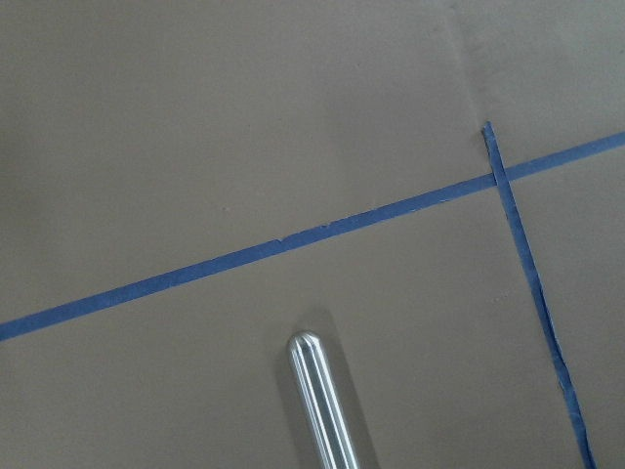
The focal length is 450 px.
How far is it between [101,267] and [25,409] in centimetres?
9.5

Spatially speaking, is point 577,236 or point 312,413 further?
point 577,236

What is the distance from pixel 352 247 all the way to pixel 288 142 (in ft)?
0.274

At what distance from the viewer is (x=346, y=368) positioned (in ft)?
0.997

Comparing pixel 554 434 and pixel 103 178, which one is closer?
pixel 103 178

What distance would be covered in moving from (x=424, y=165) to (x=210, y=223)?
0.154 metres

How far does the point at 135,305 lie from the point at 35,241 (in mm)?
71

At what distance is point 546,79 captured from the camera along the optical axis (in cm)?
34.2

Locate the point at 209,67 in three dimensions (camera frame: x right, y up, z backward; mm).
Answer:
(-69, 112, -301)

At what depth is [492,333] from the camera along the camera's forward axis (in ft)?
1.057

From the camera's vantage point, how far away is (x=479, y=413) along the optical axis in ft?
1.040

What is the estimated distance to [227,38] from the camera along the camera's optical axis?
304 mm

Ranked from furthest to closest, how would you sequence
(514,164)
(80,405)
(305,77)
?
1. (514,164)
2. (305,77)
3. (80,405)

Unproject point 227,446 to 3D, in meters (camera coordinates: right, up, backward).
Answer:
(-0.055, -0.133, -0.288)

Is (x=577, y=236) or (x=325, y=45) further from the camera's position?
(x=577, y=236)

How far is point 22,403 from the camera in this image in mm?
270

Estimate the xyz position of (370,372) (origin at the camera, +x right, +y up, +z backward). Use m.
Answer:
(0.039, -0.091, -0.306)

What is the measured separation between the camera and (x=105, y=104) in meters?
0.289

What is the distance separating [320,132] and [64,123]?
0.163 metres

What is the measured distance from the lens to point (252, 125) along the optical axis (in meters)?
0.303

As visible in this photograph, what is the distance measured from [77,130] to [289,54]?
0.146 metres

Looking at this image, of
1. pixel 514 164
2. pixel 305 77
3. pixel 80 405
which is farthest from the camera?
pixel 514 164

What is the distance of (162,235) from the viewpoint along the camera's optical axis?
0.290 meters
